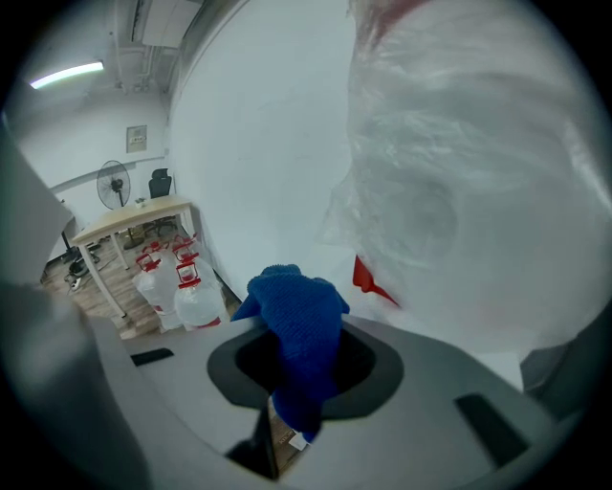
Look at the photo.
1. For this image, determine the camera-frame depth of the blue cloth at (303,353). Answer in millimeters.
It's about 63 mm away.
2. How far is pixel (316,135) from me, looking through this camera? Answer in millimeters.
Looks like 270 mm.
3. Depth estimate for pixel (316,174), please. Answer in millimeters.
Roughly 300 mm.
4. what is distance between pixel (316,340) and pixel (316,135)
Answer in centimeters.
They're about 34.6 cm apart.
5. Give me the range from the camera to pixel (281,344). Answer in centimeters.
Somewhere near 6.8 cm.
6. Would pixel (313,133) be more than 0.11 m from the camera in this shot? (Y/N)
Y.
